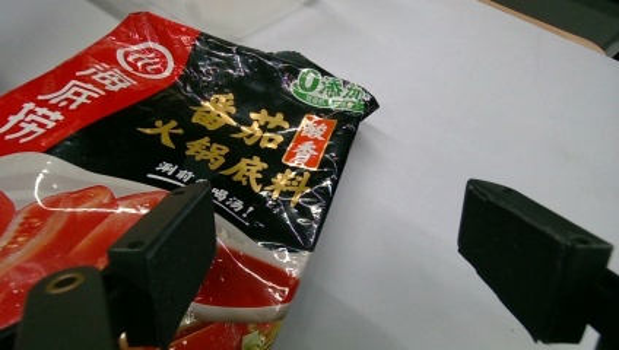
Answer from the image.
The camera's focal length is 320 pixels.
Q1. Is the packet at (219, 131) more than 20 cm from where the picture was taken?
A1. No

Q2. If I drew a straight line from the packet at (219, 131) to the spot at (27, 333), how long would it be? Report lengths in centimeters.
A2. About 11.3 cm

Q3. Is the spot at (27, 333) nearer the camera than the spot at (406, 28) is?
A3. Yes

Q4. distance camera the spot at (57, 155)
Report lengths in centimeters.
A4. About 10.9 cm

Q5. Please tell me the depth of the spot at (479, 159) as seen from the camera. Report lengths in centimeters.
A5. About 19.5 cm

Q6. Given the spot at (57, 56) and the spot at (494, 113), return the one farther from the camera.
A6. The spot at (494, 113)

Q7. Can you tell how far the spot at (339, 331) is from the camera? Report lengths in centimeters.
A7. About 12.4 cm

